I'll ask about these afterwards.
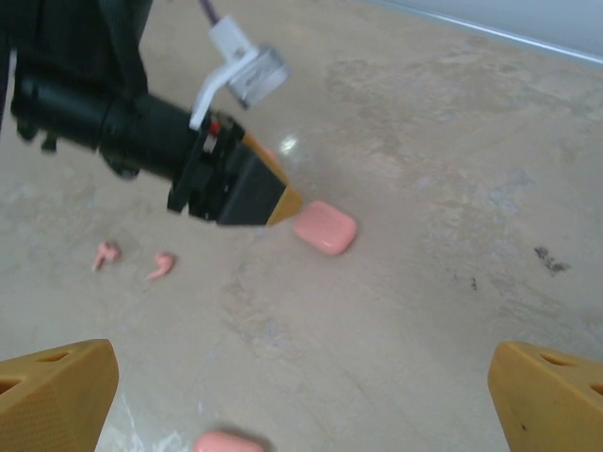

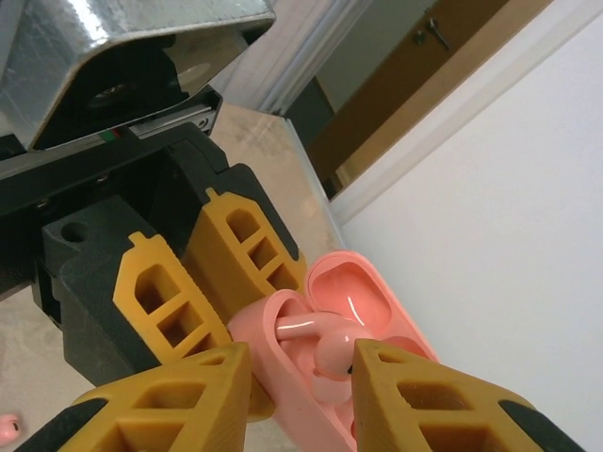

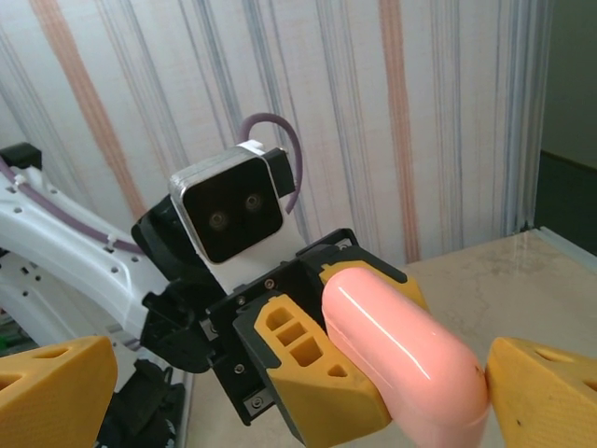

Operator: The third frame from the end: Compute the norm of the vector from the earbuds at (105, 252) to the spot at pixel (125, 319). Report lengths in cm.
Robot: Approximately 7.9 cm.
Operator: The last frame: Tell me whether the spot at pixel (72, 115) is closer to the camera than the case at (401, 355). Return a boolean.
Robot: False
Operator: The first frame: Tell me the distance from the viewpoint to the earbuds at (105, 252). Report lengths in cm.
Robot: 40.2 cm from the camera.
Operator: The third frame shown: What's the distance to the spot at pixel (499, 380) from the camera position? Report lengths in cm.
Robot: Somewhere near 8.8 cm.
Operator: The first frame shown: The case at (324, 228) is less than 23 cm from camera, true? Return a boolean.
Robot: False
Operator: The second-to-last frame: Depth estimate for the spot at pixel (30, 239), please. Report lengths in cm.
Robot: 9.7 cm.
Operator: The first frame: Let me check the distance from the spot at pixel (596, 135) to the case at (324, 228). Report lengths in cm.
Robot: Straight line: 31.5 cm.
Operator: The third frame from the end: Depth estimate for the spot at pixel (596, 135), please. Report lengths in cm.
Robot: 39.9 cm, roughly.
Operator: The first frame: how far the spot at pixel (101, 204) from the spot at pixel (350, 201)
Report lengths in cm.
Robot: Around 30.0 cm.
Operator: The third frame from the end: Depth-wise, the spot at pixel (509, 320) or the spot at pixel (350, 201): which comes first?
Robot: It looks like the spot at pixel (509, 320) is nearer.
